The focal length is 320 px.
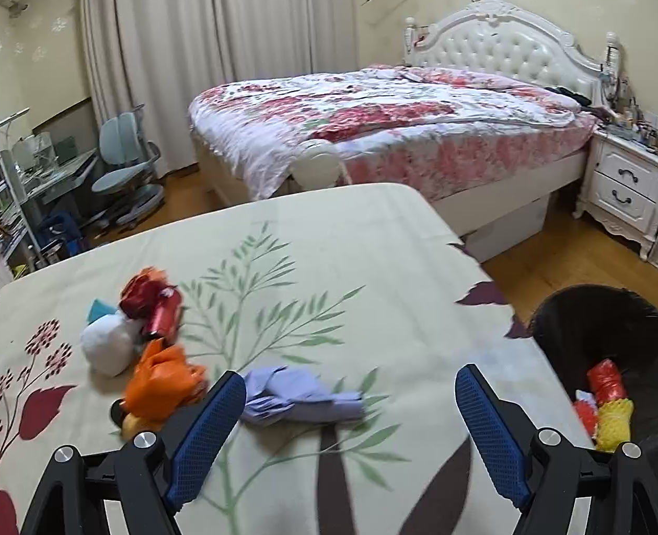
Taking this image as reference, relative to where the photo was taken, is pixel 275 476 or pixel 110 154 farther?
pixel 110 154

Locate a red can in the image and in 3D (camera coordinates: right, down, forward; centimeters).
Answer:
(162,312), at (-12.7, 3.2, 21.9)

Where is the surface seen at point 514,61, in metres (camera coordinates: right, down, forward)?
(1.268, -1.493, 1.648)

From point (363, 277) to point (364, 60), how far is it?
346.8 centimetres

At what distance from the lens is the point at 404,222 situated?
1.064 ft

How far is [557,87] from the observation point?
4.467ft

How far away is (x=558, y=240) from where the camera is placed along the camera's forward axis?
1.333 meters

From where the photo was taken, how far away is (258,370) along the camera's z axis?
0.585 feet

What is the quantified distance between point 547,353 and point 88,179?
303.0 centimetres

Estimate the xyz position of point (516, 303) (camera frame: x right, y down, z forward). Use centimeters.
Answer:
(70.0, 12.4, 105.3)

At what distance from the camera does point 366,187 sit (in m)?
0.400

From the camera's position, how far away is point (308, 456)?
0.147 meters

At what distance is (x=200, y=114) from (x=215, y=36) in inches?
54.95

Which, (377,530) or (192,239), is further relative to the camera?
(192,239)

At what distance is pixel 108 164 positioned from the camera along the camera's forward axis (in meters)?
2.070

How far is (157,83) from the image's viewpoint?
6.848 feet

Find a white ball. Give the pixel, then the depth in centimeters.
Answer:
(107,343), 18.0 centimeters

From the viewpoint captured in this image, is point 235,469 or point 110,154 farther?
point 110,154

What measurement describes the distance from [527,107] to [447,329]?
1.335 metres

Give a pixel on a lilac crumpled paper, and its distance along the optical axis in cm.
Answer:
[292, 400], 15.5 cm

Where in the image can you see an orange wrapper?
(162, 387)
